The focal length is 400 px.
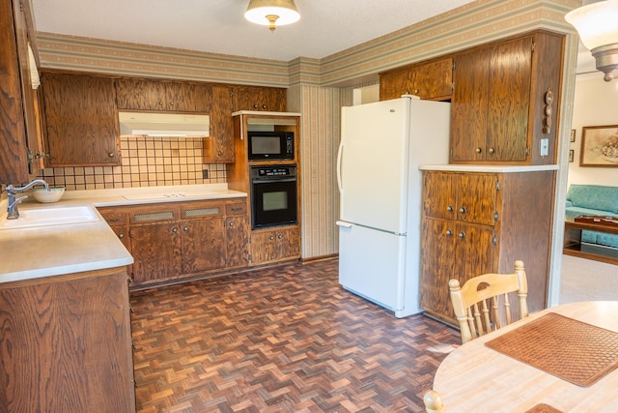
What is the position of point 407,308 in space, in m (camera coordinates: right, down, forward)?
(0.82, 0.85, 3.30)

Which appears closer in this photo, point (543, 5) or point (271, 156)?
point (543, 5)

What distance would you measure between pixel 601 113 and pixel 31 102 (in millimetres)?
7321

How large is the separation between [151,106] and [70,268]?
3004 mm

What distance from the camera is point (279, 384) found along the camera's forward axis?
2338mm

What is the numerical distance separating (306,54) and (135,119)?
6.52 ft

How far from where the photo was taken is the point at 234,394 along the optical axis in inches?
88.6

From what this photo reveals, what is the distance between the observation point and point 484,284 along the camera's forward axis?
2.81 meters

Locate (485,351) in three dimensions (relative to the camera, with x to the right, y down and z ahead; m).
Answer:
(0.56, 0.46, 1.24)

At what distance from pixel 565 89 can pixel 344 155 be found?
5.94 ft

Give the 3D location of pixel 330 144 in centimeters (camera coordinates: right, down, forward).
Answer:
(27, -78, 497)

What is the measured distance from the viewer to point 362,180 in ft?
11.7

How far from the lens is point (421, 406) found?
2.11 metres

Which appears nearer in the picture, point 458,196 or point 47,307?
point 47,307

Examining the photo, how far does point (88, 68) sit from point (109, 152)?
806mm

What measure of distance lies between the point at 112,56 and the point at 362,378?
3.67m

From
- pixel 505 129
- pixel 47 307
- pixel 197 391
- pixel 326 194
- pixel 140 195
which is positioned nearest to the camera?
pixel 47 307

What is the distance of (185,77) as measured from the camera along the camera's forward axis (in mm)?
4254

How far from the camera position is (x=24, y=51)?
1.82 metres

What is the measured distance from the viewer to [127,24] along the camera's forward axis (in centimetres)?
339

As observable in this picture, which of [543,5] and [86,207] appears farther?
[86,207]

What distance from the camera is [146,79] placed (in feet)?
13.5

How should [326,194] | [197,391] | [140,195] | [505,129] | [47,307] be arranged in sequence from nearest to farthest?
[47,307], [197,391], [505,129], [140,195], [326,194]
